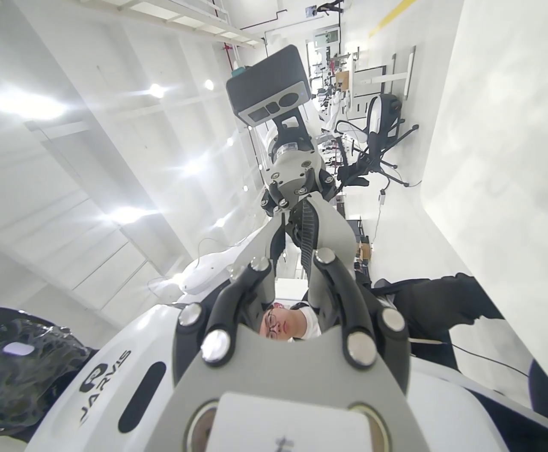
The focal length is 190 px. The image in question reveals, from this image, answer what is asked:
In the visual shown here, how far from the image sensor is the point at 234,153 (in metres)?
5.801

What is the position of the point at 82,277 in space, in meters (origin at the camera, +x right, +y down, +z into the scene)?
(-3.479, 1.102, 3.191)

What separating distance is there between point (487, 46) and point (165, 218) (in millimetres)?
4830

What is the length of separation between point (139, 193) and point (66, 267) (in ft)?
5.143

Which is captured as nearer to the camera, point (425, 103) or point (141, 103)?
point (425, 103)

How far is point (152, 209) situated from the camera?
3.979 m

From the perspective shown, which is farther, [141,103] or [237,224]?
[237,224]

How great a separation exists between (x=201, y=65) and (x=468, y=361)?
23.075 ft

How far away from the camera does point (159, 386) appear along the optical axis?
0.271 metres

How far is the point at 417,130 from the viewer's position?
2.031 m

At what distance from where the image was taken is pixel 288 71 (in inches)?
5.58

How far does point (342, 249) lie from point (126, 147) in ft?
15.613

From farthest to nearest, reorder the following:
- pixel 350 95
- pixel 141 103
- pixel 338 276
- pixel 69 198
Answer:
pixel 141 103 → pixel 69 198 → pixel 350 95 → pixel 338 276

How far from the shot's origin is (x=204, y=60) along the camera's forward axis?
506.5cm

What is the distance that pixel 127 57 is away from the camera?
3705 mm

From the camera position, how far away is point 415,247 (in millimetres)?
2202

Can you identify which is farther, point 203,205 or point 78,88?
point 203,205

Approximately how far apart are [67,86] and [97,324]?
13.008 ft

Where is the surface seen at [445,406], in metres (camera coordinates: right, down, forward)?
(0.211, 0.267, 0.258)

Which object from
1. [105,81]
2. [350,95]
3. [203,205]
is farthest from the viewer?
[203,205]

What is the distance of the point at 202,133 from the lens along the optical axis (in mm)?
4902

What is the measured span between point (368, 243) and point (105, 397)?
489.6 centimetres

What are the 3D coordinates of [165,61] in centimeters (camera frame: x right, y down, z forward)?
(-279.1, -334.6, 426.9)
